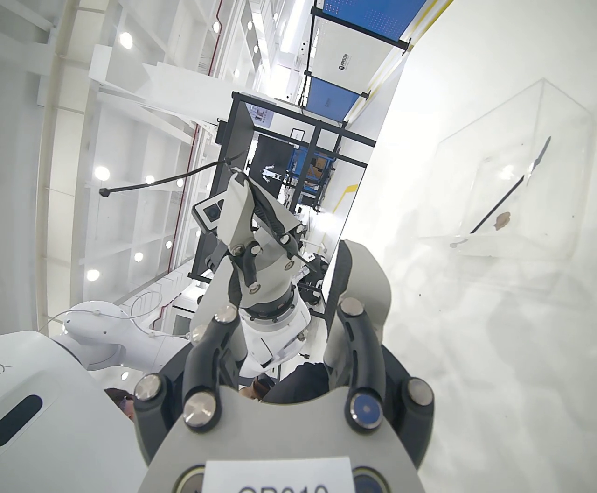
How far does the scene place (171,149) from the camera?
3951 millimetres

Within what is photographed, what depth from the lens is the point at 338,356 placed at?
81 millimetres

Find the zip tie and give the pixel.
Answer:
(159,181)

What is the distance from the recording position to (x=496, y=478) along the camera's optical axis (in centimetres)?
10.7

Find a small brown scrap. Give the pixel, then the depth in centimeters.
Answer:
(502, 220), 15.8 centimeters

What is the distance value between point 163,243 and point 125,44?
332.5cm

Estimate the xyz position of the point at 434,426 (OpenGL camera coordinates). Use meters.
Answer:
(0.108, -0.131, -0.161)

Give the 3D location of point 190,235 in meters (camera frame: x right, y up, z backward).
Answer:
(-2.196, 0.275, -5.019)

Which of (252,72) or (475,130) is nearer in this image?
(475,130)

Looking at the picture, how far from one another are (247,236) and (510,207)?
7.62 inches

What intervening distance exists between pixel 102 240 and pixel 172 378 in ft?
13.544

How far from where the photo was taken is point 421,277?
232 millimetres

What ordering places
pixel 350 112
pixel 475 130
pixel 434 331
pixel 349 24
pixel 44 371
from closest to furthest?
pixel 434 331, pixel 475 130, pixel 44 371, pixel 349 24, pixel 350 112

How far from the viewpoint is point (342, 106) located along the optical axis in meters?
4.189

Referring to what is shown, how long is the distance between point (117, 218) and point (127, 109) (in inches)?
61.25

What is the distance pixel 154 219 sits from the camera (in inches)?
164.25

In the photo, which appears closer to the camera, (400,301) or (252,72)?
(400,301)

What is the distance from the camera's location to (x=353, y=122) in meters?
4.286

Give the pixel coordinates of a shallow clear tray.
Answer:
(536,116)

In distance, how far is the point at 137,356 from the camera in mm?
464
